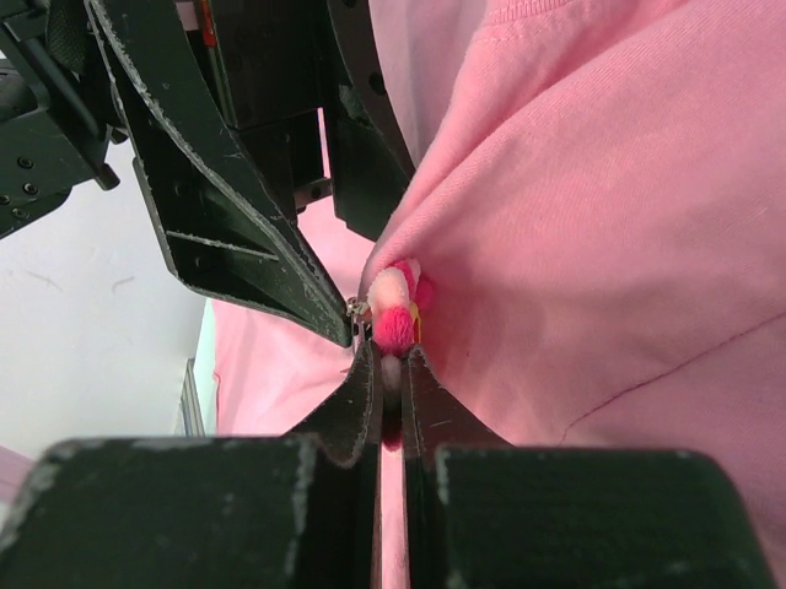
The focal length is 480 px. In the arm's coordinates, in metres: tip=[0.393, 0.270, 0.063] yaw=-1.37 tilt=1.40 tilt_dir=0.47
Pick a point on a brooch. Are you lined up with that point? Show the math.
Brooch: pixel (393, 322)
Spot straight below the gripper: (504, 367)
Gap right in the picture: about 0.013 m (as if seen from straight overhead; perspective puts the point's pixel left of the landing spot)
Gap up in the picture: about 0.004 m
Picture right, in the arm's axes = (cos(yaw), sin(yaw)) = (cos(-1.37), sin(-1.37)) = (0.199, -0.980)
Picture up, in the arm's axes = (-sin(yaw), cos(yaw)) = (0.980, 0.199)
Move = gap right * picture right + gap up * picture up = 0.013 * (0.199, -0.980) + 0.004 * (0.980, 0.199) = (0.007, -0.012) m
Target = tip + move = (0.393, 0.270) + (0.007, -0.012) = (0.400, 0.258) m
Distance to move = sqrt(0.007^2 + (-0.012)^2) = 0.014 m
Lined up (within 0.02 m)? 0.014 < 0.02, so yes
